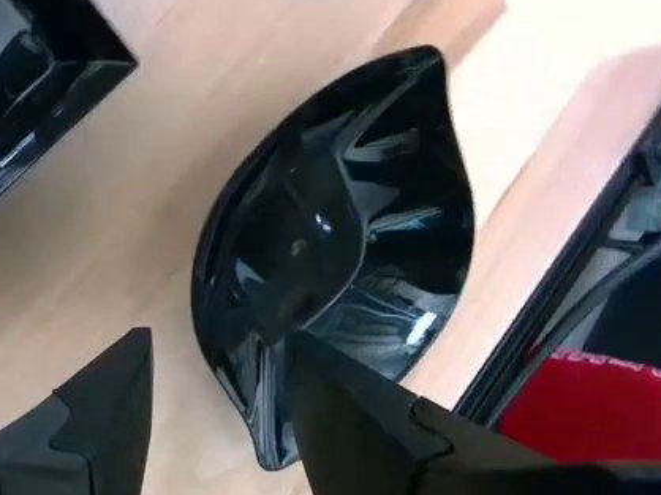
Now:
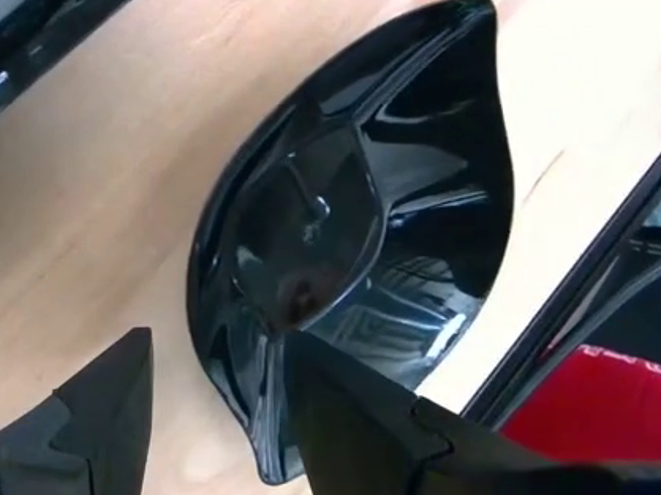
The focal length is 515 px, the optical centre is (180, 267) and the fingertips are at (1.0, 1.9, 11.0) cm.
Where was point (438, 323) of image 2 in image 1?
[411, 318]
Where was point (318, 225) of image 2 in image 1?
[305, 241]
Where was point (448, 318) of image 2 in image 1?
[418, 316]
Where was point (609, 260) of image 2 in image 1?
[580, 266]
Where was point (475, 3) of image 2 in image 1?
[425, 54]
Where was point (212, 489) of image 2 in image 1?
[220, 488]
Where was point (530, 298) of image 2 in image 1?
[510, 300]
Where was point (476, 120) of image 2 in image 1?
[436, 149]
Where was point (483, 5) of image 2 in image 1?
[432, 56]
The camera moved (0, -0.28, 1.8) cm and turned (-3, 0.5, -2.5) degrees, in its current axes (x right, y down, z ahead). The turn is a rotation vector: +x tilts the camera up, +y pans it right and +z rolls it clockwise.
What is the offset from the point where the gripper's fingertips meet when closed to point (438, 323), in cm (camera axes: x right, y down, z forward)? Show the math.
Same point in image 1: (411, 318)
Lens distortion: small
Without the rotation = (411, 318) rotated by (3, -0.5, 2.5) degrees = (403, 301)
Disparity in x = 403 − 438 = -35 px
Pixels from centre = 403 − 180 = 223 px
Depth = (focal length × move right − pixels from centre × move ahead) / disparity = (515 × 0 − 223 × 1.8) / (-35) = (0 − 401.4) / (-35) = -401.4 / (-35) = 11.5 cm
Right of the camera = (x − centre x) × depth / focal length = (438 − 180) × 11.5 / 515 = 5.8 cm
Down from the camera = (y − centre y) × depth / focal length = (323 − 267) × 11.5 / 515 = 1.3 cm
From the fingertips = (right, down, depth) − fingertips = (5.8, 1.3, 11.5) − (1.0, 1.9, 11.0) = (4.8, -0.6, 0.5) cm
Would the fingertips close on that exact spot? maybe
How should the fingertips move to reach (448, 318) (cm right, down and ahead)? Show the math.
Same point in image 1: (418, 316)
Lens distortion: small
Without the rotation = (418, 316) rotated by (3, -0.5, 2.5) degrees = (410, 299)
Disparity in x = 410 − 448 = -38 px
Pixels from centre = 410 − 180 = 230 px
Depth = (focal length × move right − pixels from centre × move ahead) / disparity = (515 × 0 − 230 × 1.8) / (-38) = (0 − 414) / (-38) = -414 / (-38) = 10.9 cm
Right of the camera = (x − centre x) × depth / focal length = (448 − 180) × 10.9 / 515 = 5.7 cm
Down from the camera = (y − centre y) × depth / focal length = (318 − 267) × 10.9 / 515 = 1.1 cm
From the fingertips = (right, down, depth) − fingertips = (5.7, 1.1, 10.9) − (1.0, 1.9, 11.0) = (4.7, -0.8, -0.1) cm
Would the fingertips close on that exact spot? maybe
